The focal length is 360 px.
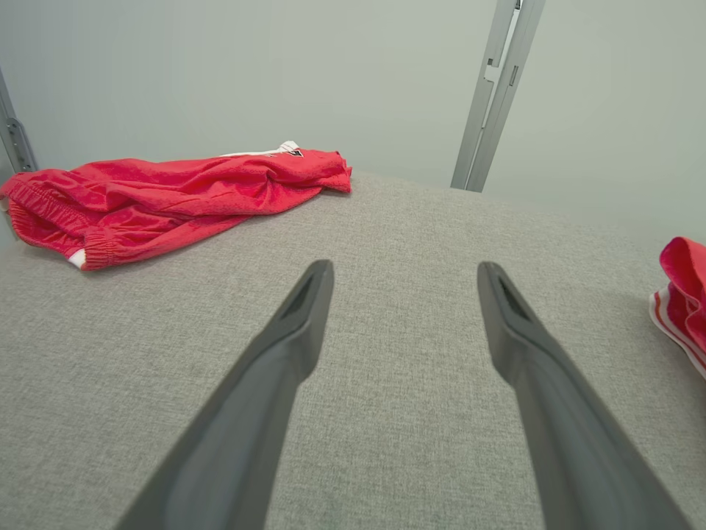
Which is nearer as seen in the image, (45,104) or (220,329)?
(220,329)

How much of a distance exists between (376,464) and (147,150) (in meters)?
0.891

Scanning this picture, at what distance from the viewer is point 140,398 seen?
7.90 inches

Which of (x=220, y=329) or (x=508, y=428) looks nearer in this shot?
(x=508, y=428)

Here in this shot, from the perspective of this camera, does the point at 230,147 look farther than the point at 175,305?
Yes

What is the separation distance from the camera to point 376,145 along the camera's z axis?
0.747 metres

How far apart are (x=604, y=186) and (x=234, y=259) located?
2.520 ft

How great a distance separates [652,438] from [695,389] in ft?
0.209

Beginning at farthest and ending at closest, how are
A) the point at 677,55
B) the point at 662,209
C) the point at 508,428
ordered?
the point at 662,209 > the point at 677,55 > the point at 508,428

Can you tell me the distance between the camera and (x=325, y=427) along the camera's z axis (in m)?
0.193

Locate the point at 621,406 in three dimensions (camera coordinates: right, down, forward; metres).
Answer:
(0.168, 0.089, 0.205)

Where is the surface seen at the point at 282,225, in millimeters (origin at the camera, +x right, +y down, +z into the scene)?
(-62, -36, 331)

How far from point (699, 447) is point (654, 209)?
2.395ft

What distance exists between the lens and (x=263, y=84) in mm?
719

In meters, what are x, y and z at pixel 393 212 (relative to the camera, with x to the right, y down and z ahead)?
(0.043, -0.055, 0.370)

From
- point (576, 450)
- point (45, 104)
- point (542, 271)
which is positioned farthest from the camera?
point (45, 104)

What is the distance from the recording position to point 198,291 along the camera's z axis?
261mm

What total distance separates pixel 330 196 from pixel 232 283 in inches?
6.36

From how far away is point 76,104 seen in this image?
0.809m

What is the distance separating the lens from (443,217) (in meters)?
0.374

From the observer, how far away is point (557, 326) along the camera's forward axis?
253mm

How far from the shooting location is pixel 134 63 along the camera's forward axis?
73.8 centimetres

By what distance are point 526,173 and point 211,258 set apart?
0.671 meters
